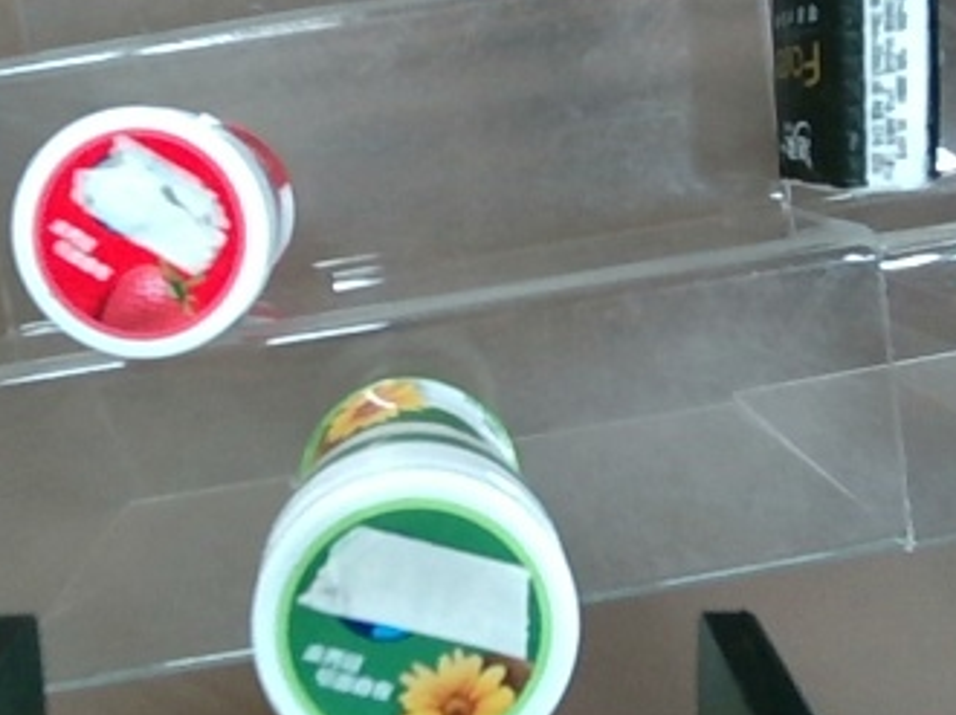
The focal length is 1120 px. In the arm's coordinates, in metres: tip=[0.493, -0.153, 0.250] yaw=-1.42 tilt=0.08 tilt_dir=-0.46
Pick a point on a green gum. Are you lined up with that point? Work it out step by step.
Green gum: at (418, 606)
Going straight down, the gripper lands at: (379, 558)
Gap right in the image ≈ 0.006 m
Gap up in the image ≈ -0.008 m
Image right, in the arm's axes = (cos(yaw), sin(yaw)) = (cos(-1.42), sin(-1.42)) = (0.150, -0.989)
Image up, in the arm's axes = (-sin(yaw), cos(yaw)) = (0.989, 0.150)
Move = gap right × image right + gap up × image up = 0.006 × (0.150, -0.989) + (-0.008) × (0.989, 0.150) = (-0.007, -0.007) m
New position = tip + move = (0.493, -0.153) + (-0.007, -0.007) = (0.486, -0.160) m
Length of the move = √((-0.007)² + (-0.007)²) = 0.010 m
Lined up (within 0.02 m)? 0.010 < 0.02, so yes
